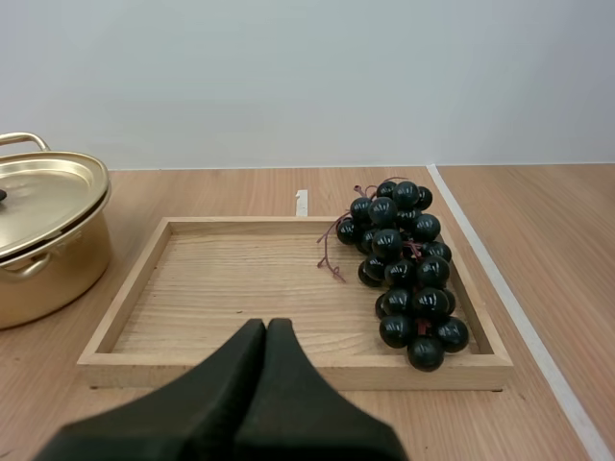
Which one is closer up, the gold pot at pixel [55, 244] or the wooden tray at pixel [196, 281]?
gold pot

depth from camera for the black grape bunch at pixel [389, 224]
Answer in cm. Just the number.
27.1

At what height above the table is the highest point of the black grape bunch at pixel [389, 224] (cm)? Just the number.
7.2

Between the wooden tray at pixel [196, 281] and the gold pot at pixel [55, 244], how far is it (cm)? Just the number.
10.1

